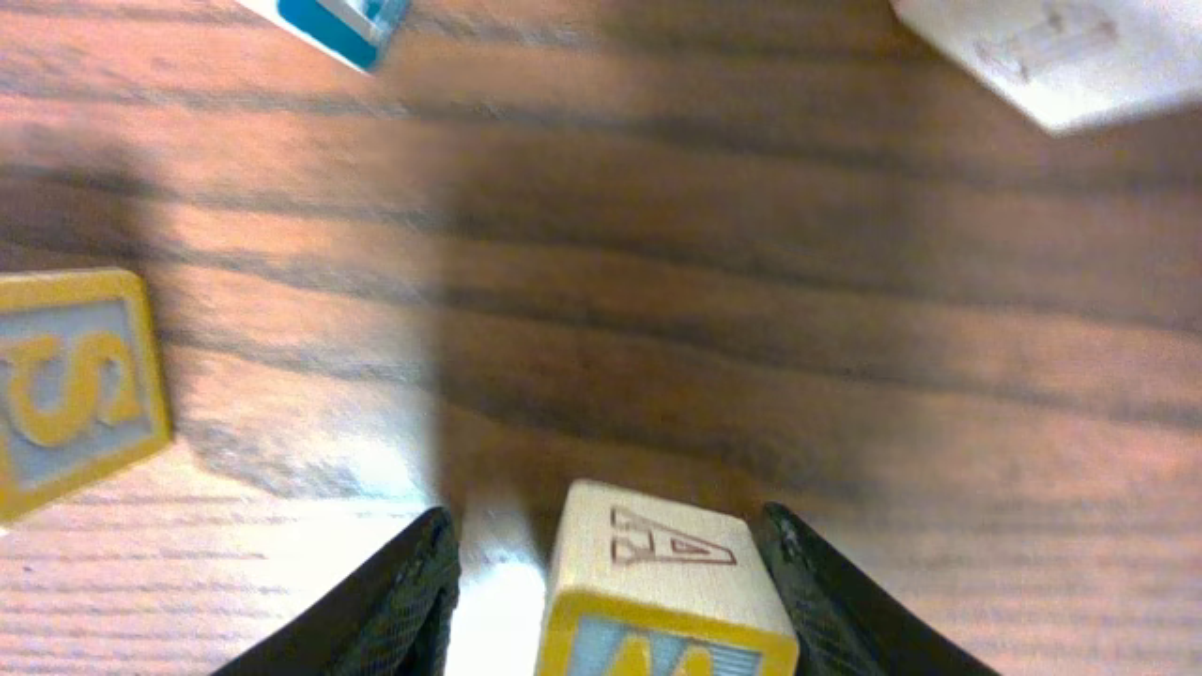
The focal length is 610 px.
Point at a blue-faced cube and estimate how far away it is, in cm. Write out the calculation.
Pixel: (81, 382)
Opposite edges: (84, 271), (84, 485)
Apparent size = 485 − 271 = 214 px
Real size ≈ 3.0 cm
Distance from the camera = focal length × real size ÷ apparent size = 610 × 3.0 ÷ 214 = 8.6 cm
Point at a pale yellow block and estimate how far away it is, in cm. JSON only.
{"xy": [662, 588], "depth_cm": 7.8}
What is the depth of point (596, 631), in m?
0.076
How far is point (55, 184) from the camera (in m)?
0.093
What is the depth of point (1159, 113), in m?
0.089
